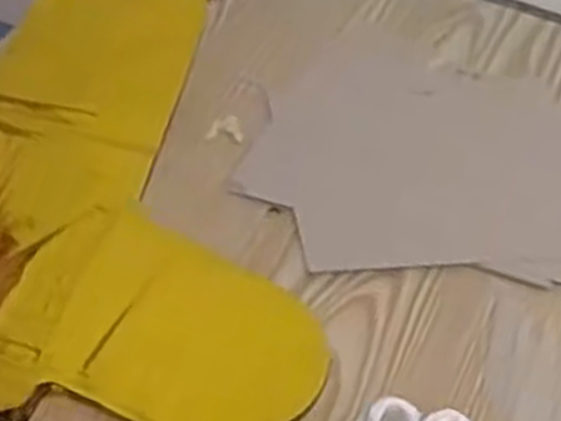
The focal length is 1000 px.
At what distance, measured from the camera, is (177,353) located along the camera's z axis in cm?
50.4

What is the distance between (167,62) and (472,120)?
21.0cm

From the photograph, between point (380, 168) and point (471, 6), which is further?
point (471, 6)

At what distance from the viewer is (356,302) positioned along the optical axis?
1.779 ft

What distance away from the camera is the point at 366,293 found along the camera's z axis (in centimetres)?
54.8

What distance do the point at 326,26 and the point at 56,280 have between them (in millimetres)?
299

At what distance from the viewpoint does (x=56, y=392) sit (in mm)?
477

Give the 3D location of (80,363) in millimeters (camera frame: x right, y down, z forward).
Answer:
(-99, 76, 493)

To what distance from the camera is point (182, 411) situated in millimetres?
479

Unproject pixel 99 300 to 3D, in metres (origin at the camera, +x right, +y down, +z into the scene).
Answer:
(-0.095, 0.047, 0.526)

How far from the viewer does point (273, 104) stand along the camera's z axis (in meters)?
0.661

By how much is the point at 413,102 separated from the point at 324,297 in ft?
0.627

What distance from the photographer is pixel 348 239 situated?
582mm

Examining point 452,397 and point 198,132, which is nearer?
point 452,397

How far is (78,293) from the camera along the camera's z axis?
0.527 metres

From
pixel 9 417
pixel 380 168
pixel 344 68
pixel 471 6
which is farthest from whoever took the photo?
pixel 471 6

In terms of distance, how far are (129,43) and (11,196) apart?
0.538 ft

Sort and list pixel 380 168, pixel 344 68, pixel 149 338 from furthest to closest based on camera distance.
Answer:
pixel 344 68 > pixel 380 168 > pixel 149 338

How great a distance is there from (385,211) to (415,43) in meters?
0.169

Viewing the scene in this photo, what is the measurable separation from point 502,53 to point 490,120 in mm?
77

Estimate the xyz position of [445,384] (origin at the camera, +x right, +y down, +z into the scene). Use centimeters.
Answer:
(8.3, 8.8, 50.5)

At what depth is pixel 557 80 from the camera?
27.84 inches

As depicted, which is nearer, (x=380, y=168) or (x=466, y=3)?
(x=380, y=168)
